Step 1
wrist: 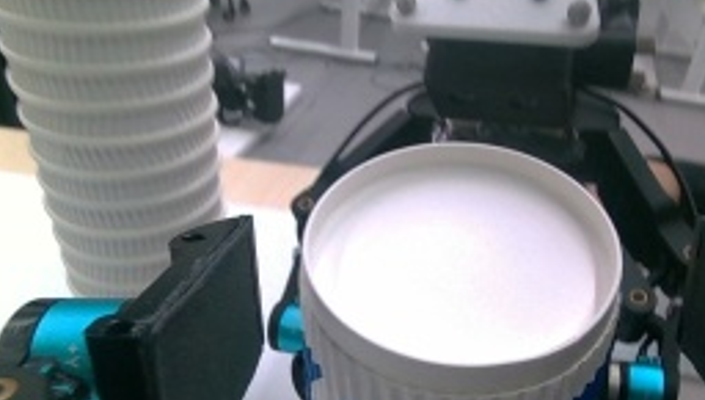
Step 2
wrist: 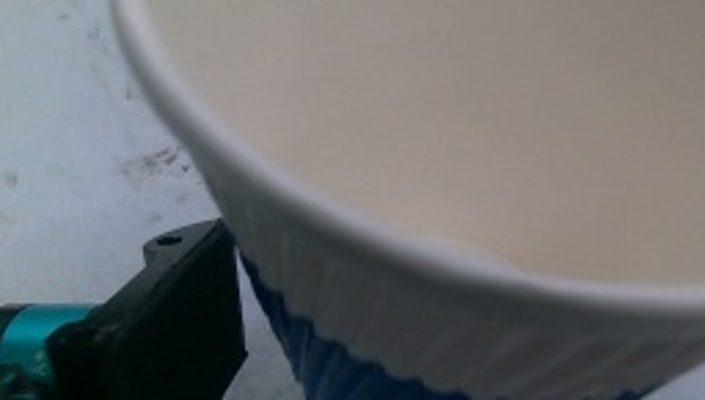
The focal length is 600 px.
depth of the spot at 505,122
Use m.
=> 0.101
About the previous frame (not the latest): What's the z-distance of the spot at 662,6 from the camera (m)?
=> 3.137
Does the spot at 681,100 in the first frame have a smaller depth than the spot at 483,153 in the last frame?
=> No.
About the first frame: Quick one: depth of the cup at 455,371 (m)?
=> 0.080
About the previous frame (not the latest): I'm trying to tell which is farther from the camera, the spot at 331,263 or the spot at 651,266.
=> spot at 651,266
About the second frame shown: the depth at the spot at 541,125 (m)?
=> 0.098
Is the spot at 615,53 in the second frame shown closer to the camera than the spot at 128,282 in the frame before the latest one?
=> Yes.
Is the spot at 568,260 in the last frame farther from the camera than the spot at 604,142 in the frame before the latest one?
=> No.
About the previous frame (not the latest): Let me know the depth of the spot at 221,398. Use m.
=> 0.085
